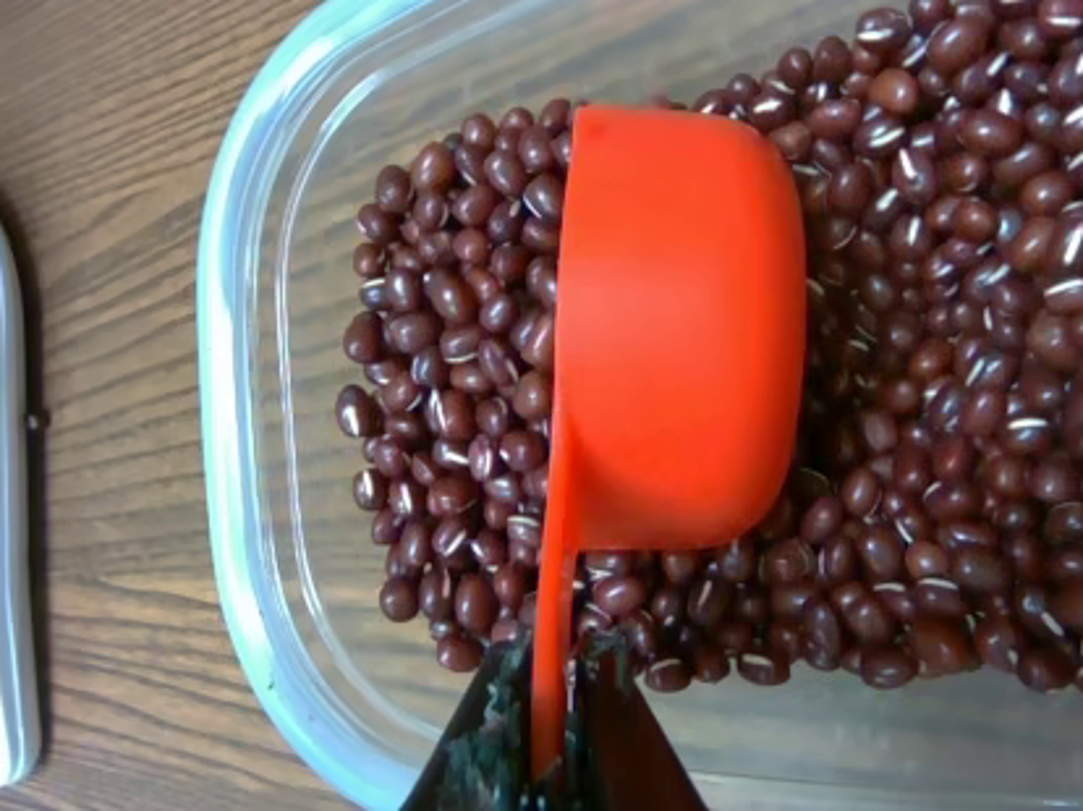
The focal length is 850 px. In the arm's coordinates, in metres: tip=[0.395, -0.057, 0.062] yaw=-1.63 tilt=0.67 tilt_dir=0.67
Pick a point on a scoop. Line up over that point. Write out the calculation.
Scoop: pixel (678, 307)
Where the gripper would land: (689, 623)
Offset right in the picture ≈ 0.010 m
Offset up in the picture ≈ 0.043 m
Picture right, in the arm's axes = (cos(yaw), sin(yaw)) = (cos(-1.63), sin(-1.63)) = (-0.059, -0.998)
Picture up, in the arm's axes = (-sin(yaw), cos(yaw)) = (0.998, -0.059)
Move = offset right × picture right + offset up × picture up = 0.010 × (-0.059, -0.998) + 0.043 × (0.998, -0.059) = (0.042, -0.013) m
Target = tip + move = (0.395, -0.057) + (0.042, -0.013) = (0.437, -0.070) m
Distance to move = √(0.042² + (-0.013)²) = 0.044 m
Already lined up (within 0.02 m)? 0.044 ≥ 0.02, so no
